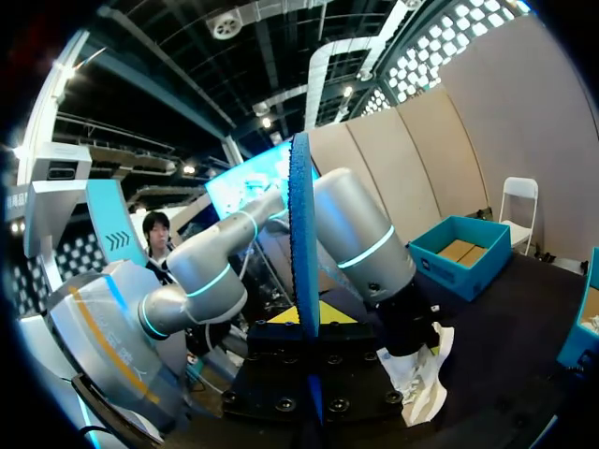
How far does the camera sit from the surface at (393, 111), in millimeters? That's 2125 mm.
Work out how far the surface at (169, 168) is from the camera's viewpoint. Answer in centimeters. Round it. About 442 cm from the camera.
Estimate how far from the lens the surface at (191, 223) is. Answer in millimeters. 2206 mm.
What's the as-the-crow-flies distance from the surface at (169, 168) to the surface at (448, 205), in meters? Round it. Somewhere around 6.60 m.
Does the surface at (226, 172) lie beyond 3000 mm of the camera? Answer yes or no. no
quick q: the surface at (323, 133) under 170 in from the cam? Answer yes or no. yes
